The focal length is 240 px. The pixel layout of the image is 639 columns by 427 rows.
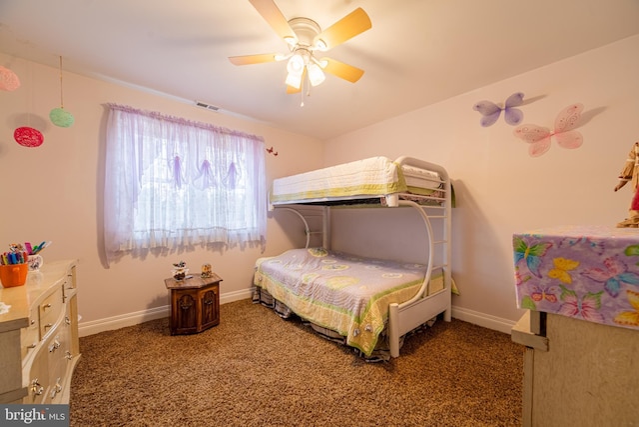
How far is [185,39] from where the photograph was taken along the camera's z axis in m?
1.78

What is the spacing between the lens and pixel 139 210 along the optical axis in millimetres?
2484

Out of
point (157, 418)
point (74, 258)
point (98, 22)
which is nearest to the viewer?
point (157, 418)

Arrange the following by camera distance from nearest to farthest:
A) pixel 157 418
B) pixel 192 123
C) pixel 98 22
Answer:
pixel 157 418 < pixel 98 22 < pixel 192 123

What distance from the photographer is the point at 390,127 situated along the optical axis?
125 inches

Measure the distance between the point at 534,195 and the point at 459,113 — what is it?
3.53 feet

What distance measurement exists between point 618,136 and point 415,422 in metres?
2.44

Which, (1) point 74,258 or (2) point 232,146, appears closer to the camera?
(1) point 74,258

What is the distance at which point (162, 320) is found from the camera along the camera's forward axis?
2.57 m

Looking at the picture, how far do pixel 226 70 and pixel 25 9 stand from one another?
1194 mm

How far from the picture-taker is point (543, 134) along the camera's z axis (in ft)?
6.82

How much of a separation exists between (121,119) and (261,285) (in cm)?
225

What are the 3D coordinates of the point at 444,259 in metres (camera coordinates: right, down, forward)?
(1.32, 0.48, 2.55)

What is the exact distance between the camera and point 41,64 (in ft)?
6.77

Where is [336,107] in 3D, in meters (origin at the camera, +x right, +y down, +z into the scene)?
(0.21, -1.26, 2.88)

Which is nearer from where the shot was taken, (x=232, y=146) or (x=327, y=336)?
(x=327, y=336)

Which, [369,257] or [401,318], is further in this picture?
[369,257]

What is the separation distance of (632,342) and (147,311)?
130 inches

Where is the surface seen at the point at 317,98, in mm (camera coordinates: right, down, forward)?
(-27, -1260, 2662)

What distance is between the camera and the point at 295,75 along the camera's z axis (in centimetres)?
174

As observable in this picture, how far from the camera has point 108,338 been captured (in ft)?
7.09

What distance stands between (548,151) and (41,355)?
352cm

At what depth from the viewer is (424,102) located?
2736 millimetres
